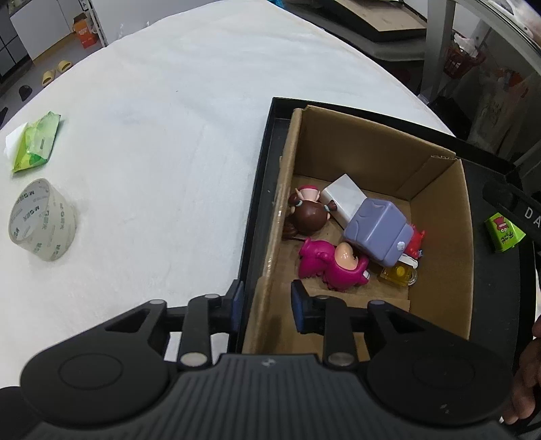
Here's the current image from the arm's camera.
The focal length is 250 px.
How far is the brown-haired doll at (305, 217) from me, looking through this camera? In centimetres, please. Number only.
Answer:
20.1
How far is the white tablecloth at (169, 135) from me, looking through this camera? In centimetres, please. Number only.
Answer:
27.0
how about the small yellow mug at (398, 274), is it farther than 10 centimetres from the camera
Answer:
yes
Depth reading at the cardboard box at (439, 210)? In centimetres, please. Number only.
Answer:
18.3
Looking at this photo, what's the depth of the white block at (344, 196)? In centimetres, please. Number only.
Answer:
21.5
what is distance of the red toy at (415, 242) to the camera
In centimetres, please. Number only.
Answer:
19.5
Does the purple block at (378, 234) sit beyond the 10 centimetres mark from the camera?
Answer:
yes
